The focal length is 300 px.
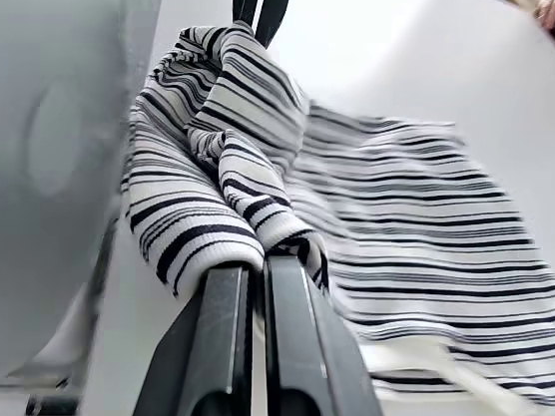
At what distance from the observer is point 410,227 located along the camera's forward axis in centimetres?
21.7

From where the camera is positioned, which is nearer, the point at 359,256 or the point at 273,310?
the point at 273,310

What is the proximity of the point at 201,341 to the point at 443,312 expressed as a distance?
0.171 meters

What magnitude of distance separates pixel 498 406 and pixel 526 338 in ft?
0.158

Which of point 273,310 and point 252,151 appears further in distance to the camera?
point 252,151

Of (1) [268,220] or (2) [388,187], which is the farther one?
(2) [388,187]

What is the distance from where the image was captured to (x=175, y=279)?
0.255 feet

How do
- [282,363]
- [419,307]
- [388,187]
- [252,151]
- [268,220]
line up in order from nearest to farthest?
[282,363] < [268,220] < [252,151] < [419,307] < [388,187]

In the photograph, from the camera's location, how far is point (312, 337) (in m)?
0.059

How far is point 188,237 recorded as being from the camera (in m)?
0.080

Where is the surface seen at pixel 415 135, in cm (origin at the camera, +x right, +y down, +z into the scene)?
(12.0, -6.3, 27.9)

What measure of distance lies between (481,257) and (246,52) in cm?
20.2

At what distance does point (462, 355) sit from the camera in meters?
0.165

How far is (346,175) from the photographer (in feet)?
0.769

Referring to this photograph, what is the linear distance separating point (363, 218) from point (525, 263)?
0.120 m

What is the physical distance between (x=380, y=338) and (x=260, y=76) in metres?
0.151

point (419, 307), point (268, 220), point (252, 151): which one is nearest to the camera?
point (268, 220)

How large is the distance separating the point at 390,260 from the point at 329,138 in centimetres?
11.1

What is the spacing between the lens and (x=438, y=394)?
153 mm

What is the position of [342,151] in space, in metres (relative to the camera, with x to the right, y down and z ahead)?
(0.051, -0.044, 0.248)

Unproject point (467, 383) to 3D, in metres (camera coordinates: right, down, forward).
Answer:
(0.099, 0.092, 0.156)

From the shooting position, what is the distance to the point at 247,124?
162 millimetres

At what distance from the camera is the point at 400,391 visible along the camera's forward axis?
150mm
